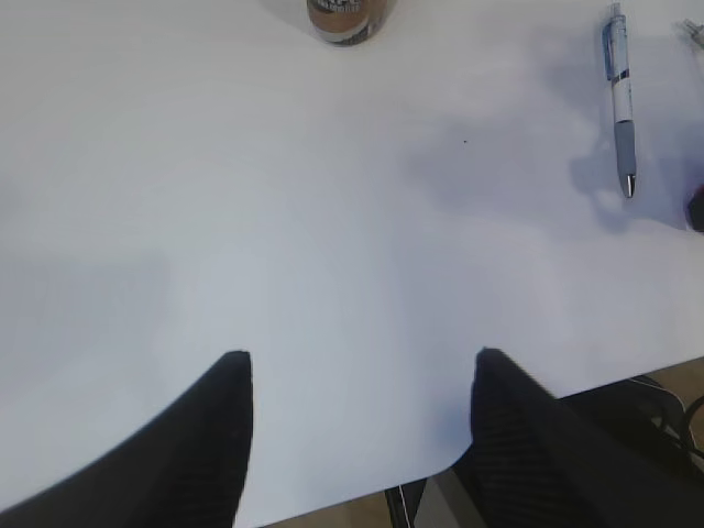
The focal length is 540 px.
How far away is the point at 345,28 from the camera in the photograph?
0.382 meters

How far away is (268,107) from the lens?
1.320 feet

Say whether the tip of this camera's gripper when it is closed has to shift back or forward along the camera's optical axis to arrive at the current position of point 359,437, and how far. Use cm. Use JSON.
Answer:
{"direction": "forward", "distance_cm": 24.7}

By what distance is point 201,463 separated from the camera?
0.275 feet

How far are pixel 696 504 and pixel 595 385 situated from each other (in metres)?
0.338

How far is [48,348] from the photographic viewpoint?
0.376 m

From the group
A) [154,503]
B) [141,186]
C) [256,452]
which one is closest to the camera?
[154,503]

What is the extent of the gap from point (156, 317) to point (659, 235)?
360mm

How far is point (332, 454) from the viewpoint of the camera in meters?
0.366

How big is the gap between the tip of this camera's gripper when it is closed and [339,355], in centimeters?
25.9

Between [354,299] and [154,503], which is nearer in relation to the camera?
[154,503]

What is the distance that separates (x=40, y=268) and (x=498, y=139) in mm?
341

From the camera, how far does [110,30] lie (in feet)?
1.348

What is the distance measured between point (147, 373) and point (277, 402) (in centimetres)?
9.1

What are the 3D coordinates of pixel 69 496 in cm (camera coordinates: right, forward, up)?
(-3.5, 6.7, -3.1)

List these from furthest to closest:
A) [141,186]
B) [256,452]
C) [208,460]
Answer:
[141,186] → [256,452] → [208,460]

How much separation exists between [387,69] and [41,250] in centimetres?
28.2

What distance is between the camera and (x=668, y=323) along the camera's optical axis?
38.1 cm

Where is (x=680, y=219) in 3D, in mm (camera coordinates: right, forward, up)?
(235, 392, 19)

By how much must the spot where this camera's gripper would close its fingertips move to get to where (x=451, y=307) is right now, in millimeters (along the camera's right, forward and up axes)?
(67, 261, -11)

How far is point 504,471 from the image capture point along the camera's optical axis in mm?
100

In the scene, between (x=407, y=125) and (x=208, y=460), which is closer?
(x=208, y=460)

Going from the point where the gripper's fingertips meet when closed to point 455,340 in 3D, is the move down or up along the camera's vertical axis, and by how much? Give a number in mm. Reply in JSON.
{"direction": "down", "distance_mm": 34}

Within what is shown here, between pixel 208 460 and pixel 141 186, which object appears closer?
pixel 208 460

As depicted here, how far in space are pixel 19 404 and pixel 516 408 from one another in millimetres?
384

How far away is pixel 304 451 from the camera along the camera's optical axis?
366 millimetres

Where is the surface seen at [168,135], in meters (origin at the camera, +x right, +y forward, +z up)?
(-0.135, 0.399, 0.081)
